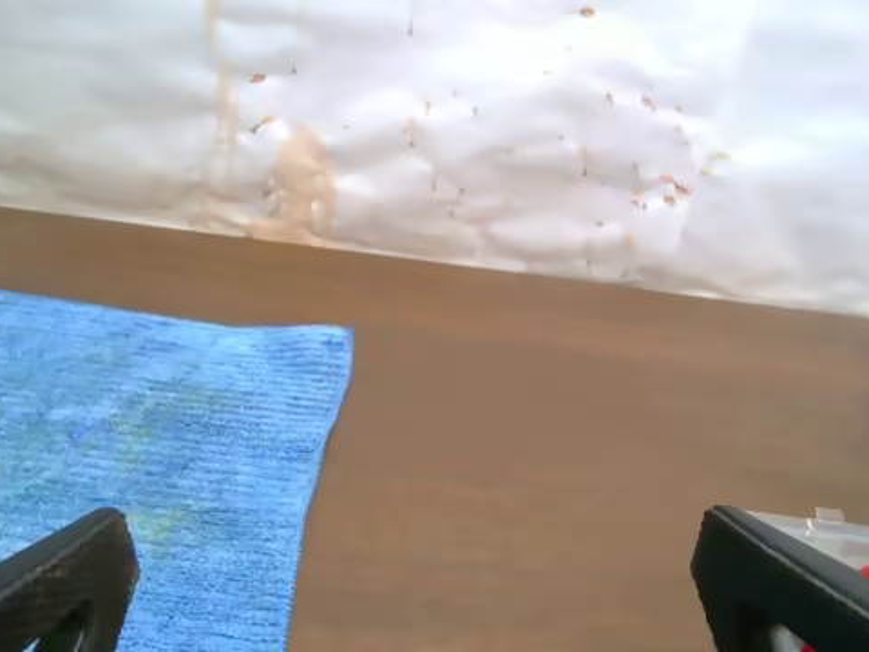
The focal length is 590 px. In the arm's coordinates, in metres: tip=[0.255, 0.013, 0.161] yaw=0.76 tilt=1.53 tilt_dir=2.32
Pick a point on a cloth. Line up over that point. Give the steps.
Cloth: pixel (71, 435)
Where the gripper would land: below the image
Error right in the image ≈ -0.184 m
Error up in the image ≈ 0.189 m
Image right, in the arm's axes = (cos(yaw), sin(yaw)) = (cos(0.76), sin(0.76)) = (0.725, 0.689)
Image up, in the arm's axes = (-sin(yaw), cos(yaw)) = (-0.689, 0.725)
Move = error right × image right + error up × image up = -0.184 × (0.725, 0.689) + 0.189 × (-0.689, 0.725) = (-0.264, 0.010) m
Goal = tip + move = (0.255, 0.013) + (-0.264, 0.010) = (-0.009, 0.023) m
Distance to move = √((-0.264)² + 0.010²) = 0.264 m
Lined up already (within 0.02 m)? 0.264 ≥ 0.02, so no
